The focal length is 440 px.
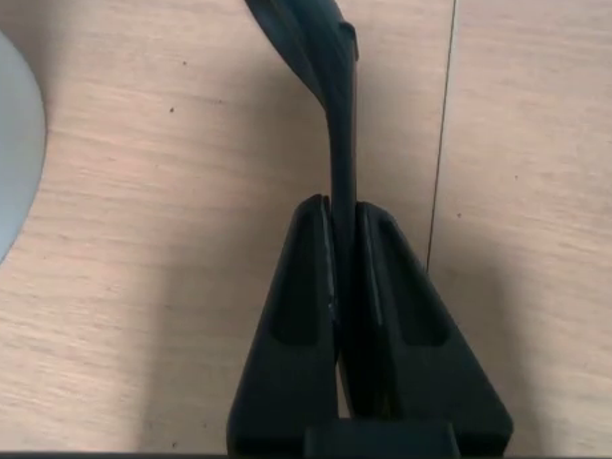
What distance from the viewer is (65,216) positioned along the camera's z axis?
0.167 meters

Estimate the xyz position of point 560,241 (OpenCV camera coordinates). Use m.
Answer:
(0.097, 0.005, 0.165)

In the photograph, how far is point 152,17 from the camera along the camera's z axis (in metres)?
0.201

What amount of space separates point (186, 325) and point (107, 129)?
90mm

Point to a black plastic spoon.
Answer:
[319,40]

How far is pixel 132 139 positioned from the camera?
181mm

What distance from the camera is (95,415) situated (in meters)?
0.141

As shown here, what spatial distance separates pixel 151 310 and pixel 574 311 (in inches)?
6.01

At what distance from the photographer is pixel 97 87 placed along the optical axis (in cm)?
18.9

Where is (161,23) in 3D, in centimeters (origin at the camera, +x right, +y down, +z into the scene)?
(-6.7, -9.5, 20.0)

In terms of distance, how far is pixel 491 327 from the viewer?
0.508 ft

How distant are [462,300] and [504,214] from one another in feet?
0.128

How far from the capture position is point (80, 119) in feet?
0.599

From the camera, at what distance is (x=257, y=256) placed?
16.4cm

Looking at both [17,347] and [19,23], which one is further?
[19,23]

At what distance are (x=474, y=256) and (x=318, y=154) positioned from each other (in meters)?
0.072
